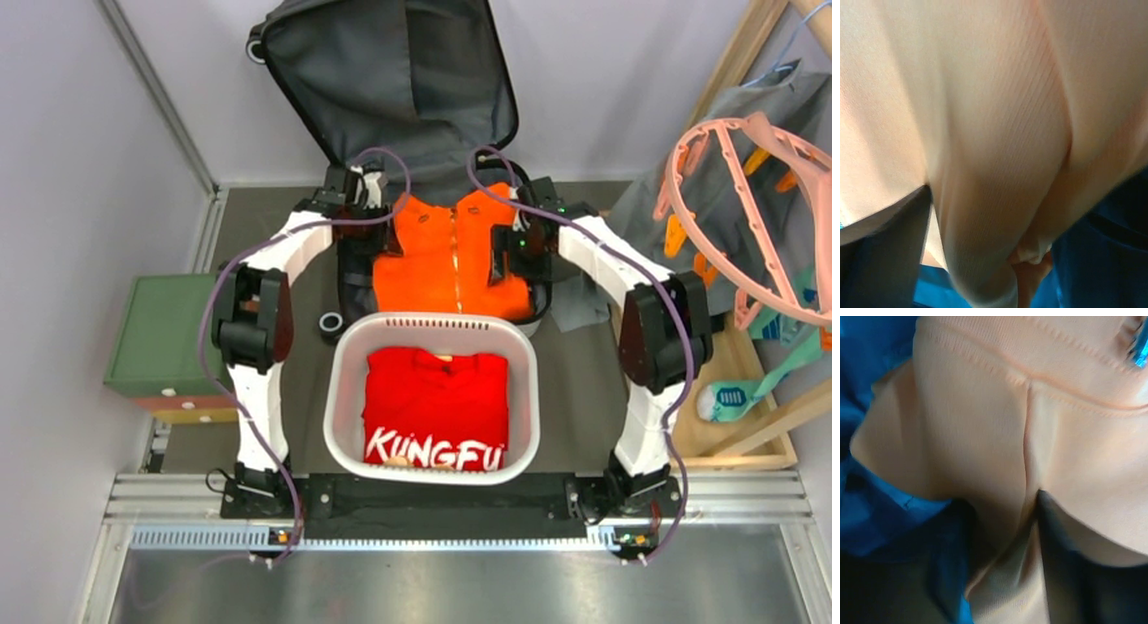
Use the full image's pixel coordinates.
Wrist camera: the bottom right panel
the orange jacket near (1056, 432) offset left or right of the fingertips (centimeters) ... 3.3 to the right
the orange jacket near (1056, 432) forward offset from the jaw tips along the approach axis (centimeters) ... 4.5
